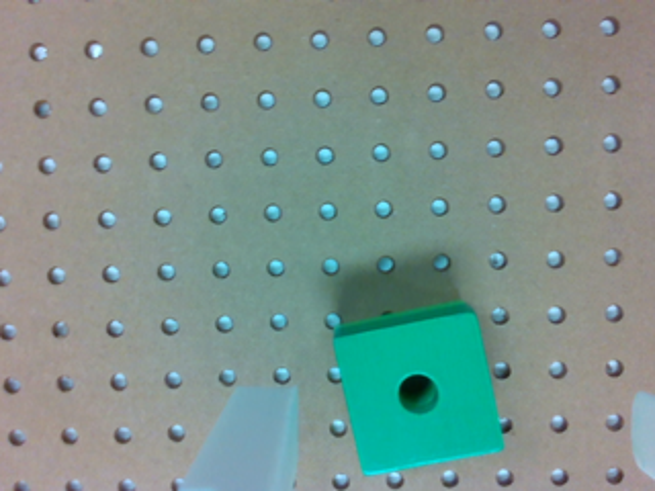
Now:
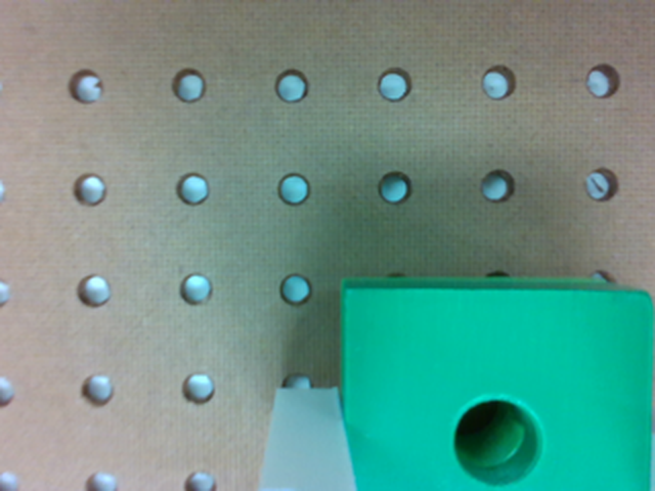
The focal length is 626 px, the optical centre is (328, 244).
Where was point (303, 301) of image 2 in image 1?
[337, 327]
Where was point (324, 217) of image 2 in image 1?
[347, 281]
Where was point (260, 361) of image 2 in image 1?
[314, 359]
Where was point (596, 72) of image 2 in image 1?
[495, 198]
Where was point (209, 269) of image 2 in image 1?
[285, 310]
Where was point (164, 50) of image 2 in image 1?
[259, 194]
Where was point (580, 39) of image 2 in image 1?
[484, 182]
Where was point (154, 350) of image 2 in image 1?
[257, 355]
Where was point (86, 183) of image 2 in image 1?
[218, 266]
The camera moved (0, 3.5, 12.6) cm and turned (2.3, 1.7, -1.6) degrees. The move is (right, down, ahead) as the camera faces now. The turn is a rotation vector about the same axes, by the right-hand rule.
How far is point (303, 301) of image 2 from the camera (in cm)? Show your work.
In image 1: (337, 327)
Lens distortion: small
With the camera's turn undone = (337, 327) rotated by (-2.3, -1.7, 1.6) degrees = (316, 353)
Shift in y = 353 - 301 = 52 px
Pixels from centre = 353 - 244 = 109 px
Depth = (focal length × move down - pixels from centre × move ahead) / shift = (626 × 3.5 - 109 × 12.6) / 52 = (2191 - 1373.4) / 52 = 817.6 / 52 = 15.7 cm
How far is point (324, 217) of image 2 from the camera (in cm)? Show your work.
In image 1: (347, 281)
Lens distortion: small
With the camera's turn undone = (347, 281) rotated by (-2.3, -1.7, 1.6) degrees = (327, 307)
Shift in y = 307 - 217 = 90 px
Pixels from centre = 307 - 244 = 63 px
Depth = (focal length × move down - pixels from centre × move ahead) / shift = (626 × 3.5 - 63 × 12.6) / 90 = (2191 - 793.8) / 90 = 1397.2 / 90 = 15.5 cm
